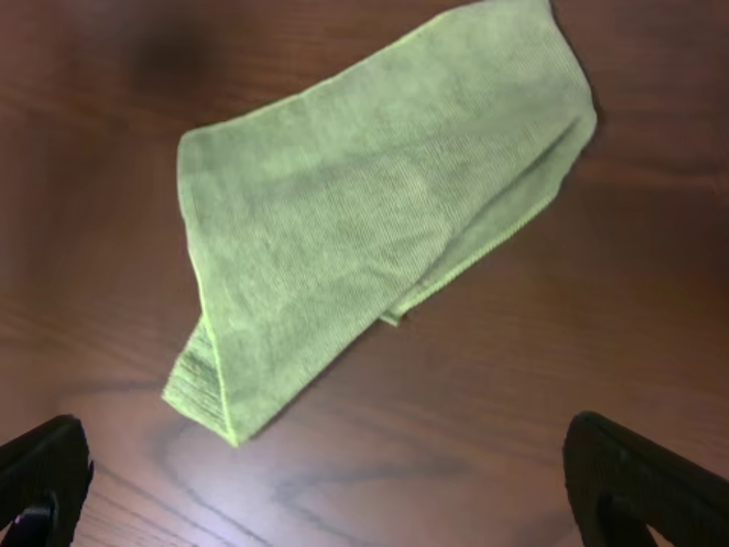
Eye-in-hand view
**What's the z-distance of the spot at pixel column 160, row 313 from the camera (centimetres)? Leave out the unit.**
34.0

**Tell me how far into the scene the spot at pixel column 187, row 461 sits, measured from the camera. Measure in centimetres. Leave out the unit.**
31.5

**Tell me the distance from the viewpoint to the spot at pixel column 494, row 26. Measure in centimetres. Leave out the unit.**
33.4

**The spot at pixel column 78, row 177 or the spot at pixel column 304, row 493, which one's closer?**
spot at pixel column 304, row 493

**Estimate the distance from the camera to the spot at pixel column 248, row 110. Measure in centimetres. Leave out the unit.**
36.3

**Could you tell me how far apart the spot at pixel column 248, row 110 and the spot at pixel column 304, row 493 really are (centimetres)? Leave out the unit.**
27.0

